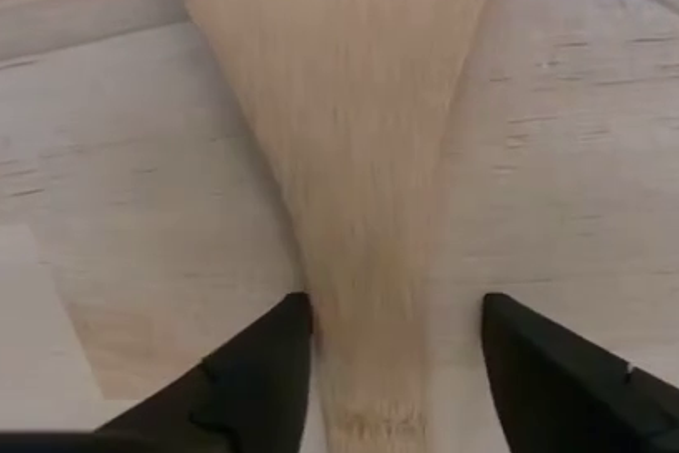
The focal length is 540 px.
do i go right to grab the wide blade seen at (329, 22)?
no
